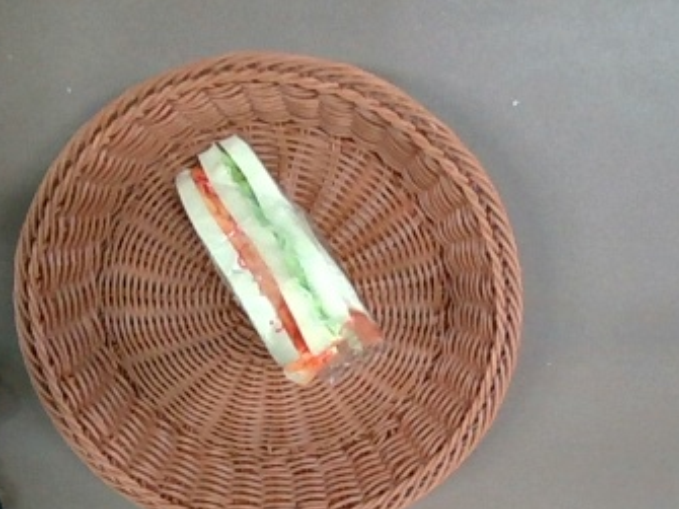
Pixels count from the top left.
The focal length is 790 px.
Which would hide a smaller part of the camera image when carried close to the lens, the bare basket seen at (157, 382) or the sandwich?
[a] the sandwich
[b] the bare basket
a
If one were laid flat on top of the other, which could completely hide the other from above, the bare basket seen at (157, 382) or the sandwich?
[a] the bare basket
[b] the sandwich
a
